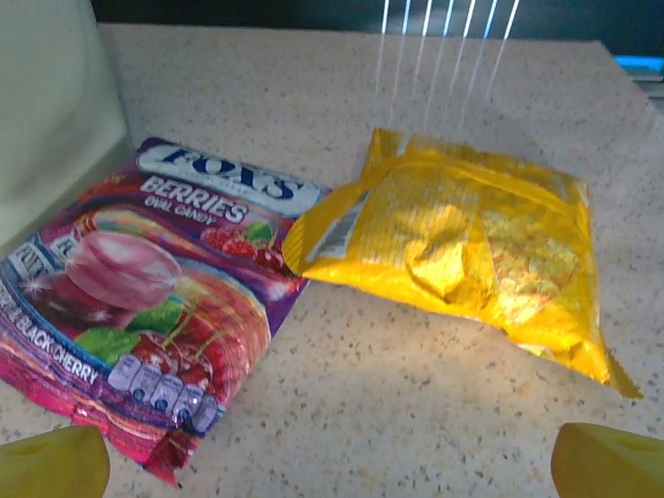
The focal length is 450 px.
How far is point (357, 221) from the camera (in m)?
0.18
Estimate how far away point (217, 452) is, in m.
0.16
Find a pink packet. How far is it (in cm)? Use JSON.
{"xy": [143, 306], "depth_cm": 16.5}
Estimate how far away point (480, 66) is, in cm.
37.0
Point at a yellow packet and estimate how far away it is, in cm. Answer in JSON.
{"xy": [472, 247], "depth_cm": 17.1}
